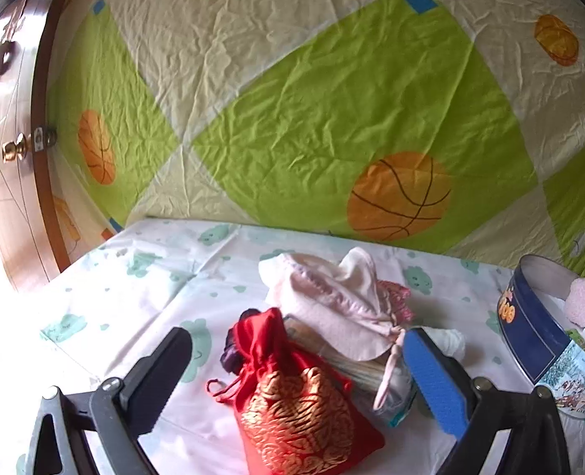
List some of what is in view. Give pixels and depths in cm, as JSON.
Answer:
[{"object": "red gold-patterned drawstring pouch", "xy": [299, 409], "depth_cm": 11.4}]

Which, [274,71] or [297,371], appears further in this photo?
[274,71]

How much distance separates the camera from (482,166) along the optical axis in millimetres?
272

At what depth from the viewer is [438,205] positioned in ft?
1.05

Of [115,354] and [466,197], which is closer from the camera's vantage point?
[115,354]

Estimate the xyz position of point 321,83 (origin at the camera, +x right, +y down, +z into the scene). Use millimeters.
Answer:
(35, -191, 271)

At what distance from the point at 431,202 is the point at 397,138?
0.343ft

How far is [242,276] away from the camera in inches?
11.48

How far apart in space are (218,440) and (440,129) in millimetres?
385

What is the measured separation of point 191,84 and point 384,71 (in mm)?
257

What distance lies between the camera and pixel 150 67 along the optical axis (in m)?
0.29

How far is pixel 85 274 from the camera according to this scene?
25.8 cm

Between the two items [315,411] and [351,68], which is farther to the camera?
[351,68]

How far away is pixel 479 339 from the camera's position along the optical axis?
20.3 cm

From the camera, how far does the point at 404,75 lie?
0.24 m

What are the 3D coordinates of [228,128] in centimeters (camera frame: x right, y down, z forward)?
(-8.7, -15.0, 31.7)

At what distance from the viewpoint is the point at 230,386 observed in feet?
0.49

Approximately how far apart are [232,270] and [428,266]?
280mm
